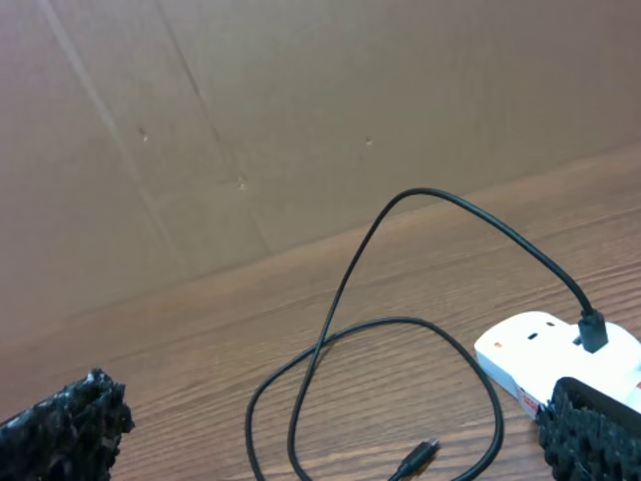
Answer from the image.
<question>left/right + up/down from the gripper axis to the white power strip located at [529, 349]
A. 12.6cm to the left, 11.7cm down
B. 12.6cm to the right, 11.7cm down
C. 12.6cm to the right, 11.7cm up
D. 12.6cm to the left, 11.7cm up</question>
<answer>B</answer>
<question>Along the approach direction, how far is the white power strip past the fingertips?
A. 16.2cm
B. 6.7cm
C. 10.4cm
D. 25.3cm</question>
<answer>A</answer>
